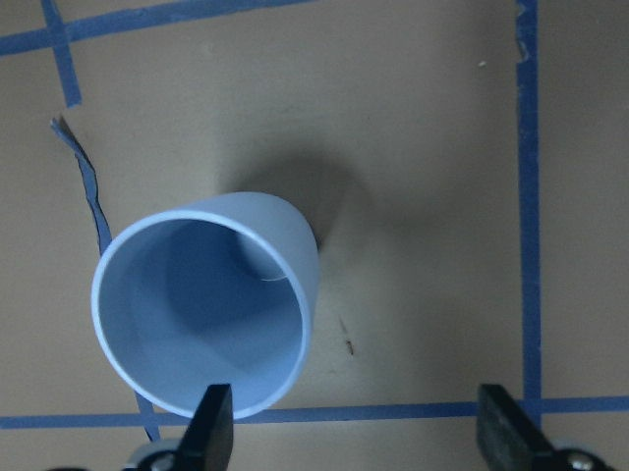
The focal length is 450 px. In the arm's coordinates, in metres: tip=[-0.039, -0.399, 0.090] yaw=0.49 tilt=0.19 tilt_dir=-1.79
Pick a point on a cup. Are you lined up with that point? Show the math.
Cup: pixel (203, 288)
Spot straight below the gripper: (360, 296)
Offset right in the picture ≈ -0.077 m
Offset up in the picture ≈ 0.015 m
Picture right, in the arm's axes = (cos(yaw), sin(yaw)) = (cos(0.49), sin(0.49)) = (0.882, 0.471)
Picture up, in the arm's axes = (-sin(yaw), cos(yaw)) = (-0.471, 0.882)
Move = offset right × picture right + offset up × picture up = -0.077 × (0.882, 0.471) + 0.015 × (-0.471, 0.882) = (-0.075, -0.023) m
New position = tip + move = (-0.039, -0.399) + (-0.075, -0.023) = (-0.114, -0.422) m
Length of the move = √((-0.075)² + (-0.023)²) = 0.078 m
Lined up (within 0.02 m)? 0.078 ≥ 0.02, so no
